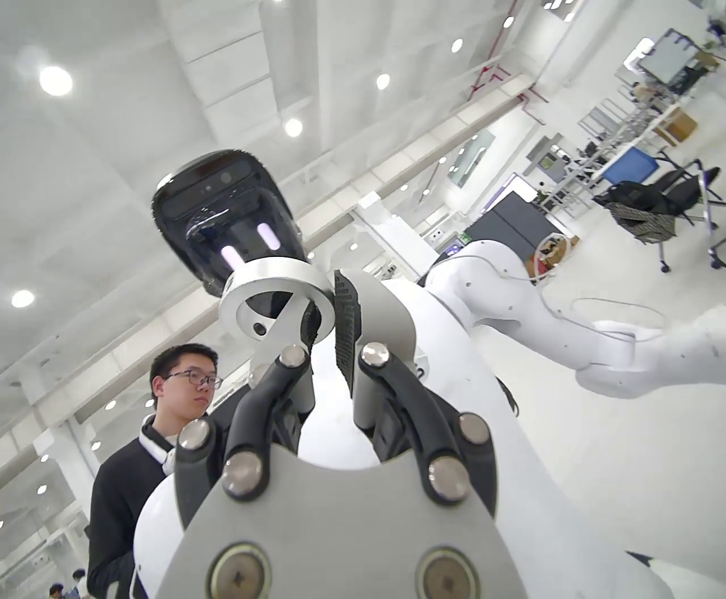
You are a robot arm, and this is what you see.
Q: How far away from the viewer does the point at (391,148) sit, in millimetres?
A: 5616
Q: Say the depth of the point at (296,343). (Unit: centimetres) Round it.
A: 10
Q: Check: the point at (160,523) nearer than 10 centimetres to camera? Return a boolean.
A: False
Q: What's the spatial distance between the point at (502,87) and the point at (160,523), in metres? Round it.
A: 7.81
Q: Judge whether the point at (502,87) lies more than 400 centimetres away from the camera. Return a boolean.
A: True
